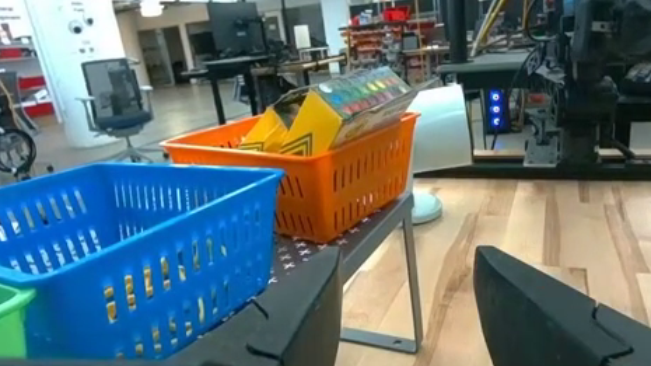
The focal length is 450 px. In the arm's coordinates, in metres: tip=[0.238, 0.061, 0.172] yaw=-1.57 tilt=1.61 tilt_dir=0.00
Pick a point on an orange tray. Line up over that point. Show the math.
Orange tray: pixel (342, 184)
Where the gripper would land: below the image
Gap right in the image ≈ -0.029 m
Gap up in the image ≈ 0.148 m
Image right, in the arm's axes = (cos(yaw), sin(yaw)) = (cos(-1.57), sin(-1.57)) = (0.001, -1.000)
Image up, in the arm's axes = (-sin(yaw), cos(yaw)) = (1.000, 0.001)
Move = gap right × image right + gap up × image up = -0.029 × (0.001, -1.000) + 0.148 × (1.000, 0.001) = (0.148, 0.029) m
New position = tip + move = (0.238, 0.061) + (0.148, 0.029) = (0.386, 0.090) m
Distance to move = √(0.148² + 0.029²) = 0.151 m
Lined up to begin with (within 0.02 m)? 0.151 ≥ 0.02, so no
